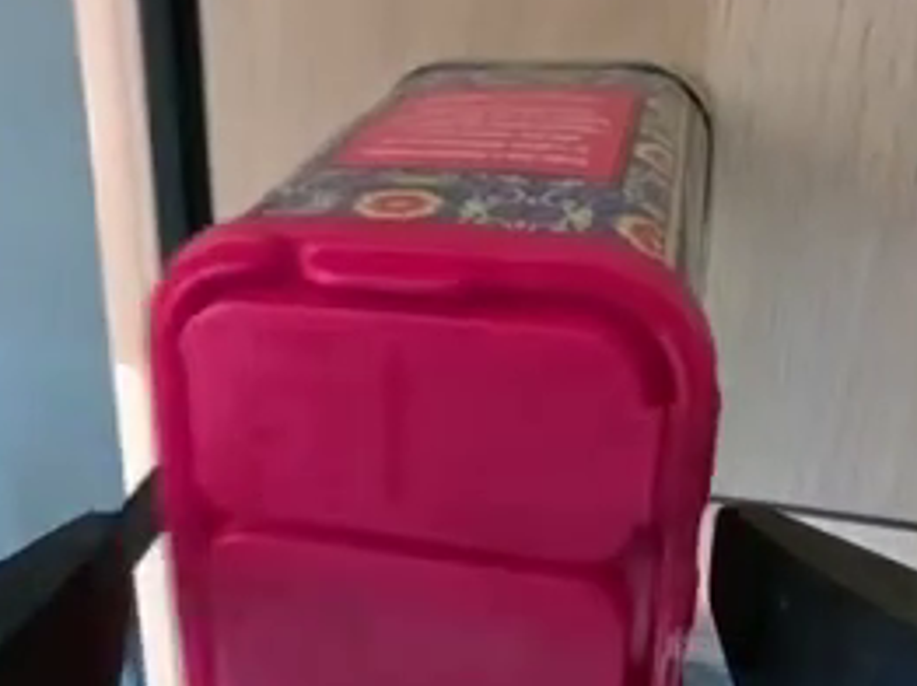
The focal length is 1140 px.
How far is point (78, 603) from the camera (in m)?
0.086
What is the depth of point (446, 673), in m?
0.094
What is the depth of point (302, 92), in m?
0.161
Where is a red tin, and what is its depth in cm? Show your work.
Pixel: (425, 421)
Edges: (162, 476), (712, 476)
Apparent span = 712 - 162 = 550 px
Actual span ≈ 4.4 cm
Depth = focal length × actual span / apparent span = 1140 × 4.4 / 550 = 9.1 cm
